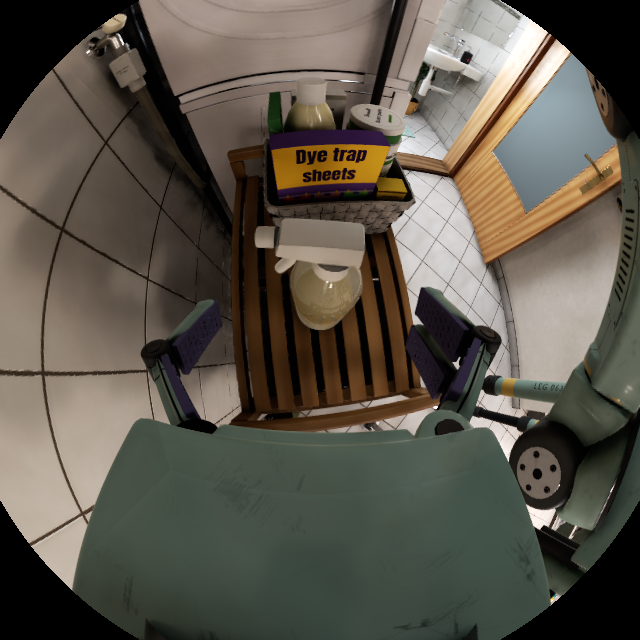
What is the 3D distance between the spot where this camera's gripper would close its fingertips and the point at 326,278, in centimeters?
6.2

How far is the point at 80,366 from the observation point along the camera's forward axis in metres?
0.184

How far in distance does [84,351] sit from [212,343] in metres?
0.550

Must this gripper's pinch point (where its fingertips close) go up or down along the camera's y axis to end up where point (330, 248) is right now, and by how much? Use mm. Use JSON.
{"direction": "up", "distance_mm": 44}

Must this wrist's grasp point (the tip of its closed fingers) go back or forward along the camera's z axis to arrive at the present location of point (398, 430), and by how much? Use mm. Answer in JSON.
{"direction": "back", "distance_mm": 87}

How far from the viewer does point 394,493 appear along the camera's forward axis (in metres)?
0.027

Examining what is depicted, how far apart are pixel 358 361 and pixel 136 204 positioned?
1.862ft

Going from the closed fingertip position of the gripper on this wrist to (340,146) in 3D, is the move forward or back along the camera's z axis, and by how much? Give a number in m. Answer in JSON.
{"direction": "forward", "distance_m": 0.067}

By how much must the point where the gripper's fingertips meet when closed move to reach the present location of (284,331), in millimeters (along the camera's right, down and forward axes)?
(-57, 22, 231)

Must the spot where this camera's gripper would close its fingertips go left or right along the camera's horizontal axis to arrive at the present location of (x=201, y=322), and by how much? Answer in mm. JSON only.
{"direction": "left", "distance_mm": 61}

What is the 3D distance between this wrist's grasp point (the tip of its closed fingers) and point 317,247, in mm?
46

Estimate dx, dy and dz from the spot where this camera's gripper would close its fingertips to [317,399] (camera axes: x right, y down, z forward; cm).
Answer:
(-0.2, 13.3, 21.6)

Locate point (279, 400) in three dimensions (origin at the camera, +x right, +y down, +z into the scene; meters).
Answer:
(-0.067, 0.132, 0.343)

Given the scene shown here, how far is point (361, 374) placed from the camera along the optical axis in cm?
35.7

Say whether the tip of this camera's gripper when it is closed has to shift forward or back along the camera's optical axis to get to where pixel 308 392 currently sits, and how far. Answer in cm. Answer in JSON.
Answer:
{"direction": "forward", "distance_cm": 21.8}

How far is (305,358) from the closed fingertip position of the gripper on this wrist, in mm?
236

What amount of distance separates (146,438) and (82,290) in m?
0.382

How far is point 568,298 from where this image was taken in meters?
0.597

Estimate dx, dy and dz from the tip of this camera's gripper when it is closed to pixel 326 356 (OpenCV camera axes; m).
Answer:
(0.013, 0.062, 0.228)

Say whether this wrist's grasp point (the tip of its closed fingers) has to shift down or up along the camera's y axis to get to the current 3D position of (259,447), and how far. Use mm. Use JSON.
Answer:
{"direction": "down", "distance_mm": 26}
